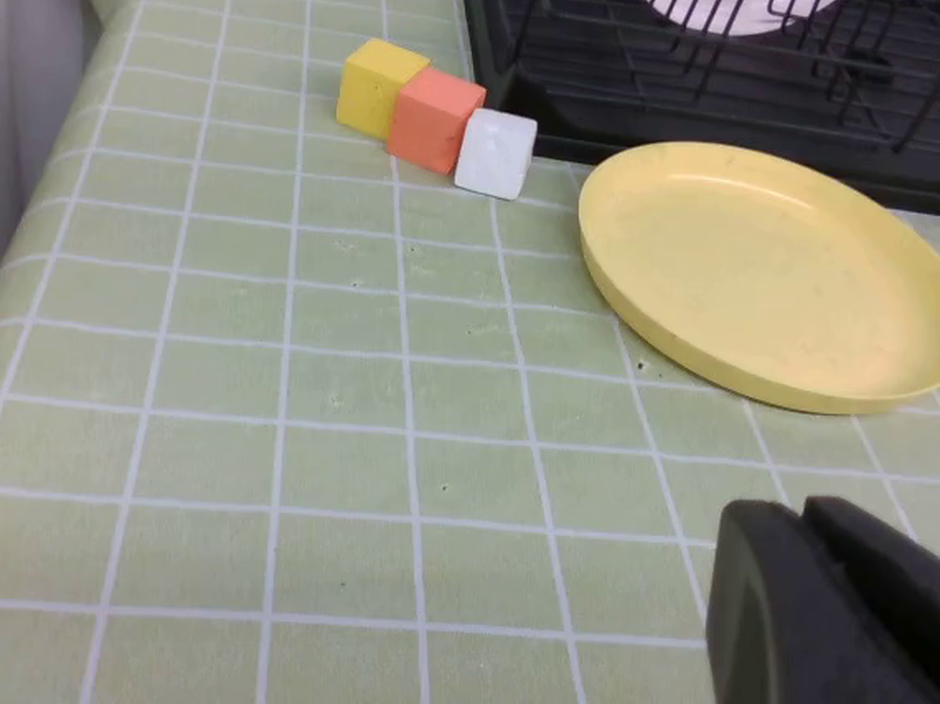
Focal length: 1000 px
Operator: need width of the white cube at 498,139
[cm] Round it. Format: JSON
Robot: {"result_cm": 3}
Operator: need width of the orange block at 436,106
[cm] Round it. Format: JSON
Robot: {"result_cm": 4}
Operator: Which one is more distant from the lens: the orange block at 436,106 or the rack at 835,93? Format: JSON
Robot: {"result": "rack"}
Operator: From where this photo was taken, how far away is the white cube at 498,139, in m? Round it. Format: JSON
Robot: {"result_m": 0.48}
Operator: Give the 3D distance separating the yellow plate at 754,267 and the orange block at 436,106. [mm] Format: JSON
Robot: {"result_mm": 174}
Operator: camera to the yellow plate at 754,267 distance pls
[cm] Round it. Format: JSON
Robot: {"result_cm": 49}
